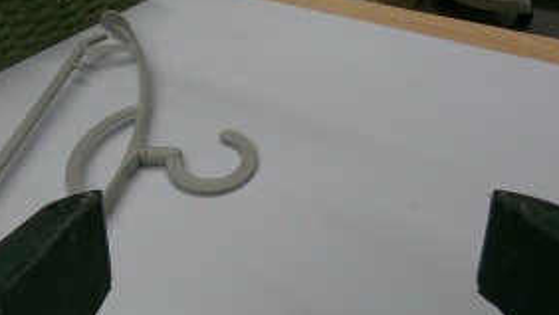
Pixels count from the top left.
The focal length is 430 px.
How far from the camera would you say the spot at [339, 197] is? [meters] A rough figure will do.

0.28 m

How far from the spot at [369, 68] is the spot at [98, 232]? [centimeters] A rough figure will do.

34 cm

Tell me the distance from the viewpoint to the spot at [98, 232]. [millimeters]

87 mm

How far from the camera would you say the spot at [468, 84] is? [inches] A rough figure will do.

15 in

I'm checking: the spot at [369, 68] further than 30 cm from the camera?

yep

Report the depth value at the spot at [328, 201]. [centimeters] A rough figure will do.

28 cm

